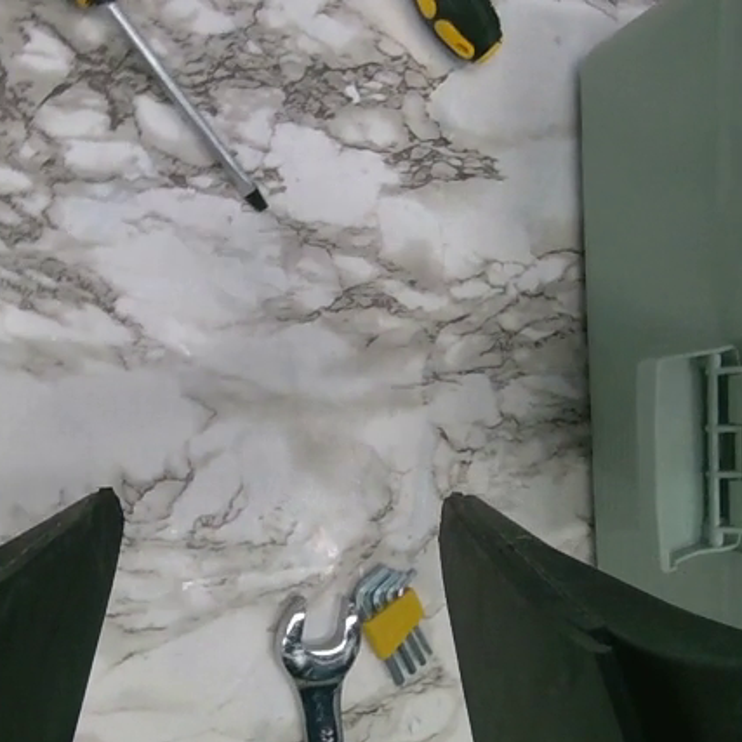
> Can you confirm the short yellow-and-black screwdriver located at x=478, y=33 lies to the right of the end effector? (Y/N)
Y
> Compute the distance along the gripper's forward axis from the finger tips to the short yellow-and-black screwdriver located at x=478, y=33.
about 10.0 inches
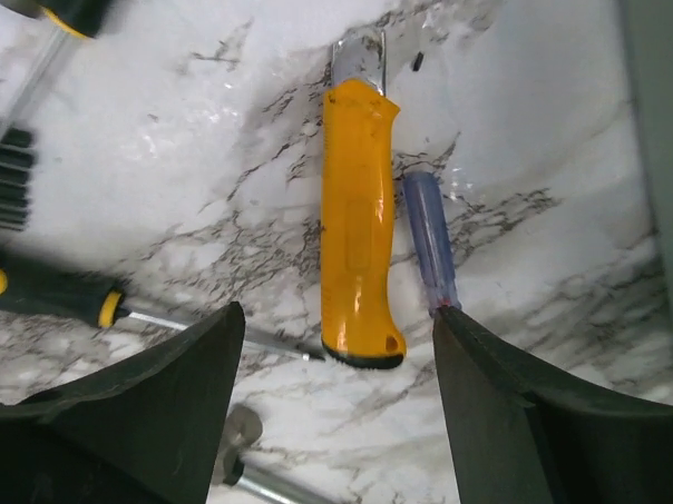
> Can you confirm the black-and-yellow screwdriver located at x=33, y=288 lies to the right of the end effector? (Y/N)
N
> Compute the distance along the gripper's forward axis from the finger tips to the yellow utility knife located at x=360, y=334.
about 0.7 inches
